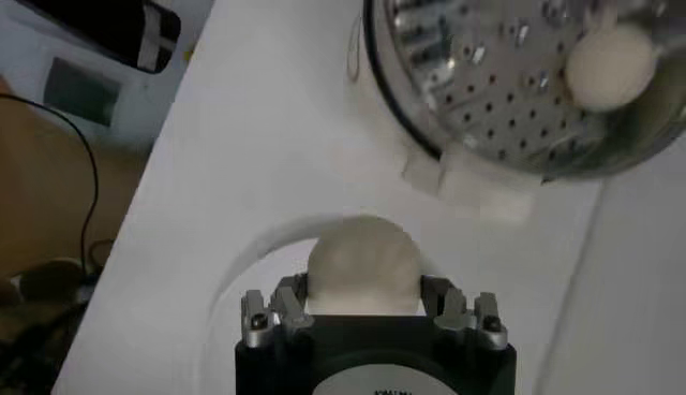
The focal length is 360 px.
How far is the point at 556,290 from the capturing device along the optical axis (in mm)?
504

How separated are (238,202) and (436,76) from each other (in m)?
0.27

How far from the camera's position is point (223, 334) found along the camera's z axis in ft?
1.39

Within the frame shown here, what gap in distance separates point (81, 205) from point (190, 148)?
0.86m

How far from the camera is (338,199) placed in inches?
18.10

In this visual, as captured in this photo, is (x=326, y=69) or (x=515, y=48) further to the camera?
(x=326, y=69)

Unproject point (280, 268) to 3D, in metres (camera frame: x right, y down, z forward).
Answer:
(-0.081, 0.081, 0.430)

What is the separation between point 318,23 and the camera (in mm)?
459

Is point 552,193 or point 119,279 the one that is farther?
point 552,193

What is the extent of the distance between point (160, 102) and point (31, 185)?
517 mm

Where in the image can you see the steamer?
(504, 150)

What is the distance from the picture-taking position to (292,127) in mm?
452

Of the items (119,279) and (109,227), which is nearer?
(119,279)

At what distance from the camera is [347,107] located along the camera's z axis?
0.46 meters

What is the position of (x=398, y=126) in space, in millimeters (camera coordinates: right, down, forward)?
(47, -69, 326)

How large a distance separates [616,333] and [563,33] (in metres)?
0.36

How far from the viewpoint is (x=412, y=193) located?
475 millimetres

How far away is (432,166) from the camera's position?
325 millimetres
